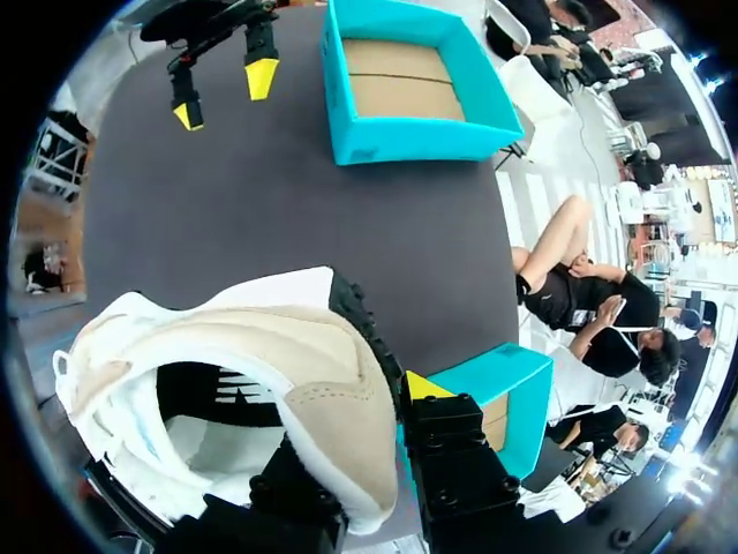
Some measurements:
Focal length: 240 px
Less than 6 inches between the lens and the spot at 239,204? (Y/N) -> N
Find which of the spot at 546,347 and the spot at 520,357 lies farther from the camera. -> spot at 546,347
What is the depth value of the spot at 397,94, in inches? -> 14.9
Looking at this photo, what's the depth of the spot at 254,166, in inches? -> 12.9
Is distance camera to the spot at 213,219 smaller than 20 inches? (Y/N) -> Y
